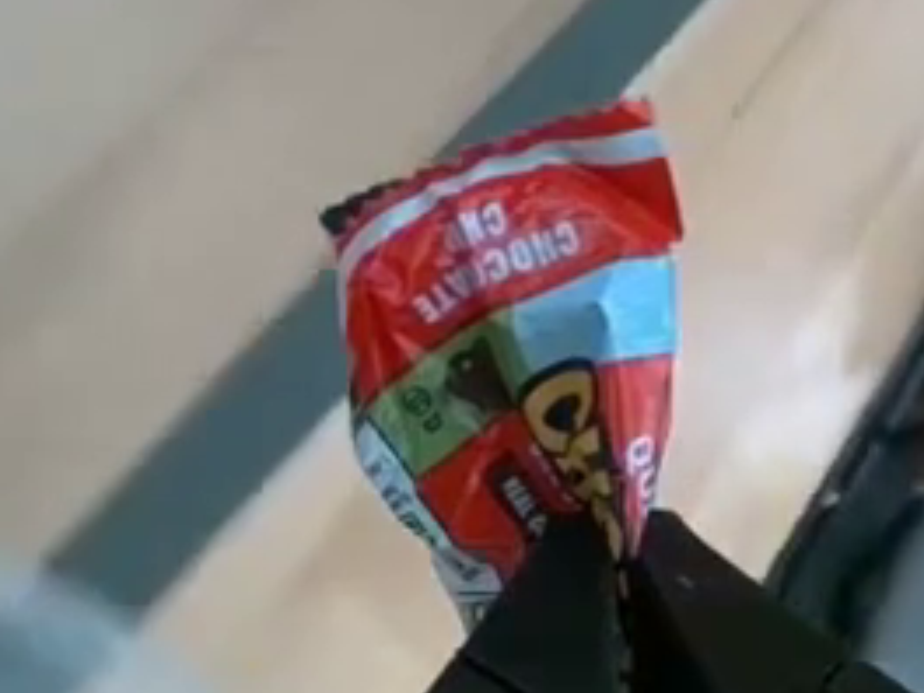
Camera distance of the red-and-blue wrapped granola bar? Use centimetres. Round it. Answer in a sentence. From the look of it, the red-and-blue wrapped granola bar is 10cm from the camera.
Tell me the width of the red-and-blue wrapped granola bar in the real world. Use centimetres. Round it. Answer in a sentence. For the red-and-blue wrapped granola bar, the width is 3cm.
